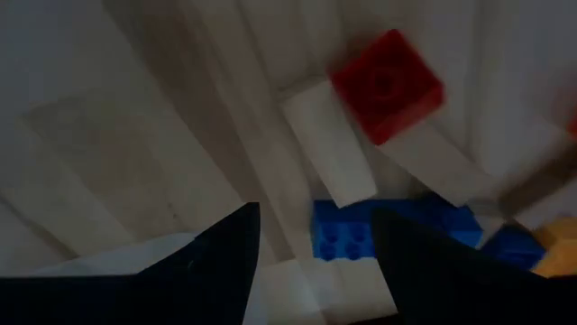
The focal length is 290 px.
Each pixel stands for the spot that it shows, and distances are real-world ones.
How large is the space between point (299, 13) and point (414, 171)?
0.095 m

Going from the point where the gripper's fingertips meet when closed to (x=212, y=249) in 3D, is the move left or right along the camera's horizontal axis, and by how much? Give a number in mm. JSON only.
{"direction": "left", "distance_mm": 29}

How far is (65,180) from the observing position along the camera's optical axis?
15.7cm

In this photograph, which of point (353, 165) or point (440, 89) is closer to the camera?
point (440, 89)

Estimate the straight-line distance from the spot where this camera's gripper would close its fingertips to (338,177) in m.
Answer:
0.056

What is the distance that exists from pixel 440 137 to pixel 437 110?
0.015m

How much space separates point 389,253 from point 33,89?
0.160 metres

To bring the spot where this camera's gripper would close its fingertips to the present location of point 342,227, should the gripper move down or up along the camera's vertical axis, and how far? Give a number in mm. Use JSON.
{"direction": "down", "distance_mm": 18}

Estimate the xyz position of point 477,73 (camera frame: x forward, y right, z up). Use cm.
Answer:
(13.8, 8.8, 4.3)

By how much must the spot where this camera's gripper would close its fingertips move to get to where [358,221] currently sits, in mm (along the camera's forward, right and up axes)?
(60, 28, -15)

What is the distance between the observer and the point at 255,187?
0.556 ft

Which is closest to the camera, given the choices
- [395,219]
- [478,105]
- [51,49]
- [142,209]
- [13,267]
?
[395,219]

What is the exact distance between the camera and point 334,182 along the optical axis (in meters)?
0.162

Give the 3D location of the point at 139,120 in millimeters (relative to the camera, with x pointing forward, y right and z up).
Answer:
(140, -73, 21)

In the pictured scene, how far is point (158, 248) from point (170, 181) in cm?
6.0

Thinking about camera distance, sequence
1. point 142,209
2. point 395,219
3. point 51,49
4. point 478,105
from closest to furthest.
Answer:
point 395,219, point 51,49, point 478,105, point 142,209

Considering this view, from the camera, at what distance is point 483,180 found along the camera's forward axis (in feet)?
0.534

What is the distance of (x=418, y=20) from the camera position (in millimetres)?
123

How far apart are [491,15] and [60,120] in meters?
0.199

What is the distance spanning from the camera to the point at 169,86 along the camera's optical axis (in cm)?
13.1

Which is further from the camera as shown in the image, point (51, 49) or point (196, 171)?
point (196, 171)

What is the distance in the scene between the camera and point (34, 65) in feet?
0.400

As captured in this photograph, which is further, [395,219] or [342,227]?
[342,227]

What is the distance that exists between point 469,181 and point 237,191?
13.0 centimetres

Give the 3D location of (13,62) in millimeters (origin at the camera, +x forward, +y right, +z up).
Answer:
(121, -115, 42)

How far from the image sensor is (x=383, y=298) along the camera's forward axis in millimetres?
253

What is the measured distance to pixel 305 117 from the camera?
142 mm
